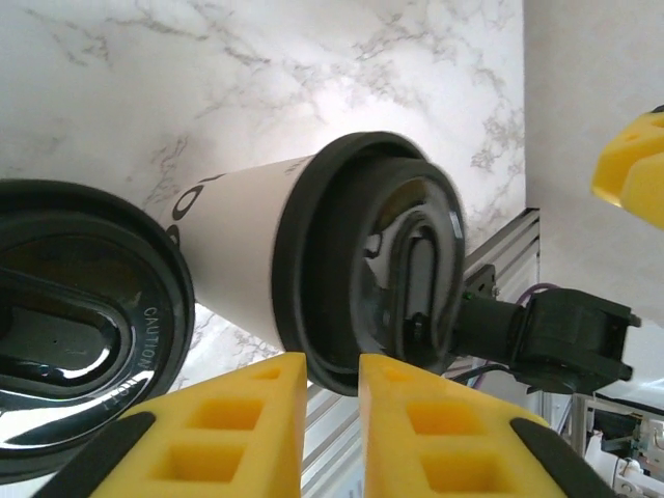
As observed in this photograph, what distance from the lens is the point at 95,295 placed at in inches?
4.54

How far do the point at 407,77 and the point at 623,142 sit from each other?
0.748 ft

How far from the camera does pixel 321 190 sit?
111 mm

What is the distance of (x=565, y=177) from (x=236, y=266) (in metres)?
0.627

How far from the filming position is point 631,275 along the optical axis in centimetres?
59.6

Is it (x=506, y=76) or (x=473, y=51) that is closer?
(x=473, y=51)

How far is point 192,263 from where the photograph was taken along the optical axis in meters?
0.155

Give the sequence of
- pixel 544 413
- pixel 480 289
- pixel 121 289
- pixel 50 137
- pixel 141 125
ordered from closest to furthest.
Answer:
pixel 121 289, pixel 50 137, pixel 141 125, pixel 480 289, pixel 544 413

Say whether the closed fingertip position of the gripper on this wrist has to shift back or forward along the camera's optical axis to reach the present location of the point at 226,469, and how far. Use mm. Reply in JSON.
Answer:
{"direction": "back", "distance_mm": 35}

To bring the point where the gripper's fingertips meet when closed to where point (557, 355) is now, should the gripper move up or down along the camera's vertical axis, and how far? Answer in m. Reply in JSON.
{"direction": "down", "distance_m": 0.059}

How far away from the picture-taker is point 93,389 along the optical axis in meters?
0.118

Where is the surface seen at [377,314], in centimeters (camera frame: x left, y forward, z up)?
(-1.3, 11.6, -1.9)

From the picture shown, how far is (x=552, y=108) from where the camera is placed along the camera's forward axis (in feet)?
1.939

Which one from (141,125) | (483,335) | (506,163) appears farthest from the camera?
(506,163)

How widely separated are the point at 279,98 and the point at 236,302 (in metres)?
0.148

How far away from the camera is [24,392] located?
0.105 metres

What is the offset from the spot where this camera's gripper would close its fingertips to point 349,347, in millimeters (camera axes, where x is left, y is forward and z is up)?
(-4, 17, 2)

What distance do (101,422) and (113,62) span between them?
0.141 metres

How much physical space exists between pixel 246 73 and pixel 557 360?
1.050 feet

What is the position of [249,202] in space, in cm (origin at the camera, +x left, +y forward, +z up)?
(2.6, 13.2, 1.4)

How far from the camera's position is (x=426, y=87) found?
35.8 centimetres

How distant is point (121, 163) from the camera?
0.176m

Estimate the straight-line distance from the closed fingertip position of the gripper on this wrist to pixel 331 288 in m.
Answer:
0.023

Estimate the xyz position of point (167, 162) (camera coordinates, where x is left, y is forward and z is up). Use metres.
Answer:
(0.077, 0.191, 0.040)

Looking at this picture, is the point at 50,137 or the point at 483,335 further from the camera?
the point at 483,335

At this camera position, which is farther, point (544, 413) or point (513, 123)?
point (544, 413)

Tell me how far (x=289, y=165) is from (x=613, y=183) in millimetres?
107
